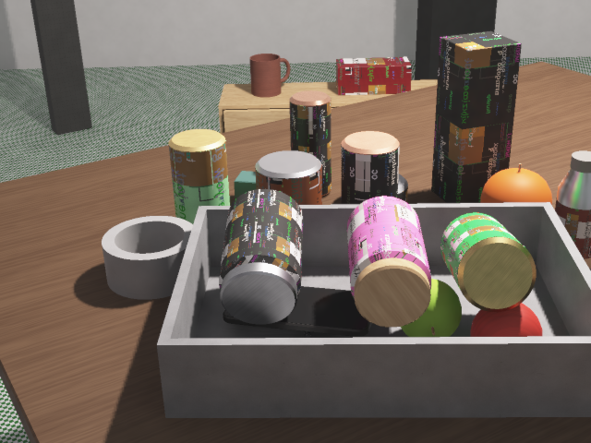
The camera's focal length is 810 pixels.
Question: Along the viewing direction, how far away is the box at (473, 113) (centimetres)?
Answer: roughly 97.8 cm

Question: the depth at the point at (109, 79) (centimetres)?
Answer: roughly 382.6 cm

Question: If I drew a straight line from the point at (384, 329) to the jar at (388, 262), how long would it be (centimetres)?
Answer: roughly 13.1 cm

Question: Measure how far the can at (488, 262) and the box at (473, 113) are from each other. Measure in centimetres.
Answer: roughly 34.0 cm

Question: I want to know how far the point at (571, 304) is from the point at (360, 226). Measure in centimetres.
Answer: roughly 21.7 cm

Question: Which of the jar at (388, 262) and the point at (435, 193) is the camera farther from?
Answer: the point at (435, 193)

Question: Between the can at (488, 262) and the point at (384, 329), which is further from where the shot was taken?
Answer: the point at (384, 329)

